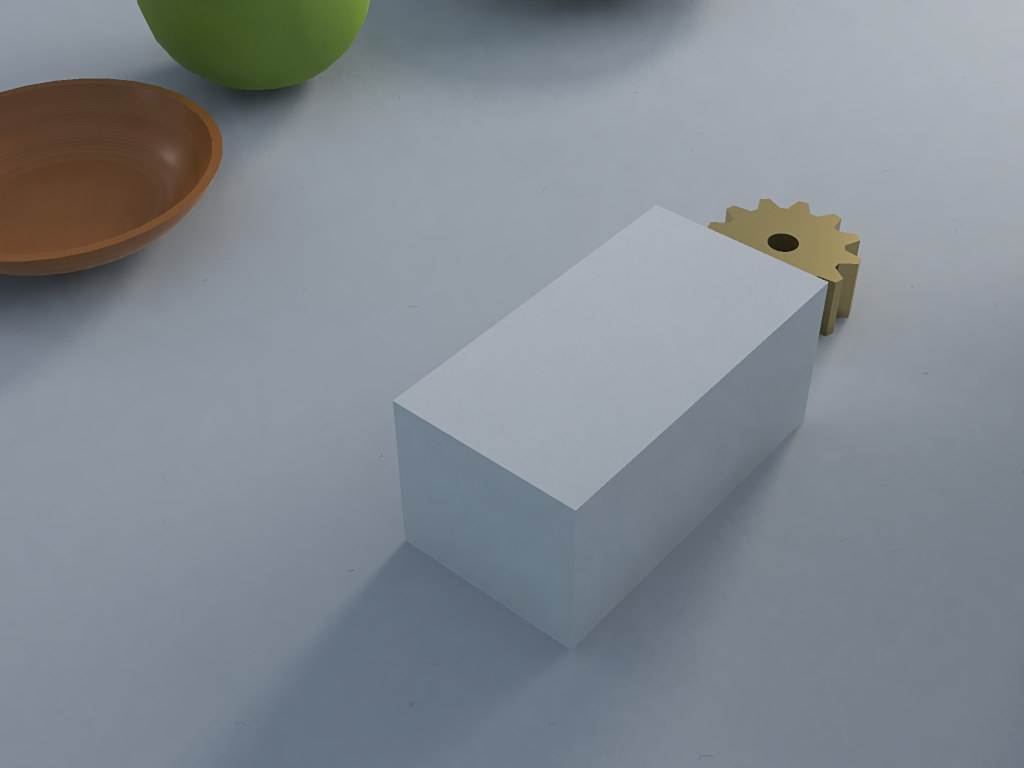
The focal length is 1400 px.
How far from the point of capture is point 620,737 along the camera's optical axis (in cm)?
27.8

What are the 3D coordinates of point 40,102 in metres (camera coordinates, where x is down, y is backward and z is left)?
(-0.087, -0.431, 0.145)

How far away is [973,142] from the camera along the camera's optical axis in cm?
44.0

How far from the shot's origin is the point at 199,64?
1.445ft

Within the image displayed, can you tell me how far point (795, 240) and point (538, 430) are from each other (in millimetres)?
124

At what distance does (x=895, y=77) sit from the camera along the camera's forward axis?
470mm

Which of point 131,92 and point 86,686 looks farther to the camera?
point 131,92

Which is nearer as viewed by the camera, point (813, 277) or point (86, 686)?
point (86, 686)

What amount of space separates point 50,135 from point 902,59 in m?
0.282

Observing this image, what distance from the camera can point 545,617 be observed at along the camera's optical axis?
0.294 m

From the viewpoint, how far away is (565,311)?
310 mm

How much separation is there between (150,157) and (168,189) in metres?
0.018

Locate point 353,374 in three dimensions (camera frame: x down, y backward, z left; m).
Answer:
(-0.002, -0.360, 0.041)

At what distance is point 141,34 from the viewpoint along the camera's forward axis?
497 millimetres

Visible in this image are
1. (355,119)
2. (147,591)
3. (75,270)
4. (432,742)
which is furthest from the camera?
(355,119)

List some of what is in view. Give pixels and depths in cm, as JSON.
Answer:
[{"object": "block", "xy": [606, 418], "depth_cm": 28.4}]

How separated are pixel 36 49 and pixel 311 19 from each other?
0.395 feet

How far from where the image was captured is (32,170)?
1.393 ft
